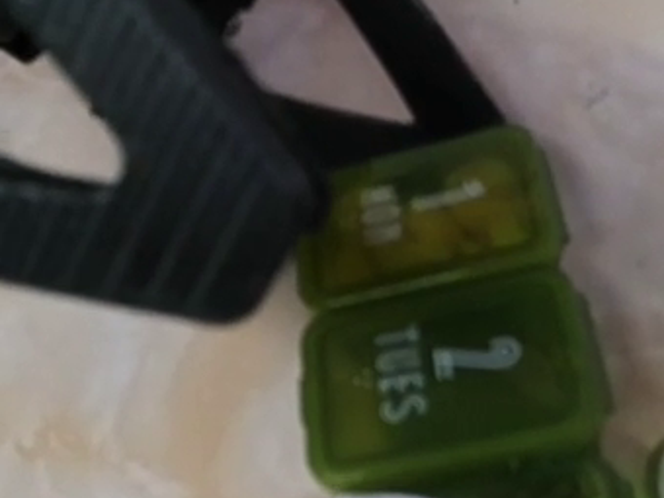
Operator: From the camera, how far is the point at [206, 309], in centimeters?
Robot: Its depth is about 8.2 cm.
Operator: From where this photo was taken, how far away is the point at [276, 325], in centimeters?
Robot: The depth is 17.9 cm.
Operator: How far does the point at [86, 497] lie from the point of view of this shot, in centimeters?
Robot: About 16.9 cm from the camera.
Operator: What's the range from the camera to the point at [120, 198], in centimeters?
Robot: Around 8.1 cm.
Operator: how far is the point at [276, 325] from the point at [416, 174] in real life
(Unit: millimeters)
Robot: Around 41 mm, point to point.
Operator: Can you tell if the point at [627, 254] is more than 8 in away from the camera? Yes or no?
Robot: no
